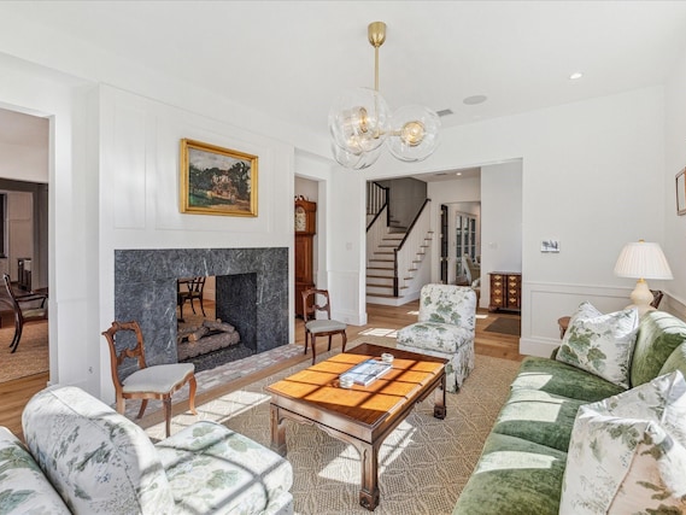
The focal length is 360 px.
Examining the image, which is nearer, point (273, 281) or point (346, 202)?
point (273, 281)

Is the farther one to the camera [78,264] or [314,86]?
[314,86]

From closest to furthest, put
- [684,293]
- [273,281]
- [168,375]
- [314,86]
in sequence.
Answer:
[168,375] → [684,293] → [314,86] → [273,281]

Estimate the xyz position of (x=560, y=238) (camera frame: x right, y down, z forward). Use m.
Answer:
(2.59, -0.23, 4.40)

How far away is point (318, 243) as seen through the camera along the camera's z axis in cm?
637

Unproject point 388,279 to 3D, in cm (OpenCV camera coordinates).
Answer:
(105, 51, 837)

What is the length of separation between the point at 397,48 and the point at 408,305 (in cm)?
582

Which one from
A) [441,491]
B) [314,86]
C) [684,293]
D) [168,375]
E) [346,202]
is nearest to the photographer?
[441,491]

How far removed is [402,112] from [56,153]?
2965mm

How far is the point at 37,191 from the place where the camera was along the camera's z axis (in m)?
7.95

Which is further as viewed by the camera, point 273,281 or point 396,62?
point 273,281

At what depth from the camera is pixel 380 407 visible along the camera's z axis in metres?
2.00

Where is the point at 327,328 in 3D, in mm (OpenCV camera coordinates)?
(-186, 818, 4105)

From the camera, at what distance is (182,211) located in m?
3.58

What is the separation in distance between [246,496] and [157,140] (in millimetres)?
3220

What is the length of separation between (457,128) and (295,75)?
102 inches

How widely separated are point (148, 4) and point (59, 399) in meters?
2.59

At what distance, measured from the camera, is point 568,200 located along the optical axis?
434 cm

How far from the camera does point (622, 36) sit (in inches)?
115

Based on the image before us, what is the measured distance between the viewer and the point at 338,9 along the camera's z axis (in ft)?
8.12

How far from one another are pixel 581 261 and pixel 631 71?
1.96 metres

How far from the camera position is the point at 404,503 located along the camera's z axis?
1922 millimetres

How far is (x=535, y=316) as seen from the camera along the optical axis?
4574 mm
